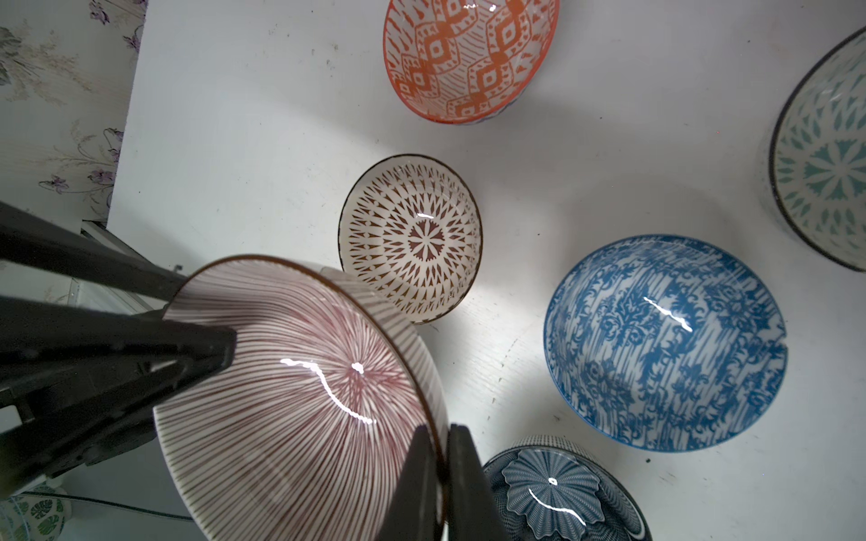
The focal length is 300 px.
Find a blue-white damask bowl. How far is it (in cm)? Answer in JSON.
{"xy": [665, 352], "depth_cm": 20.8}
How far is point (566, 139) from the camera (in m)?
0.23
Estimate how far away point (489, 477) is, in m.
0.22
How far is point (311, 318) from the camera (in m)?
0.13
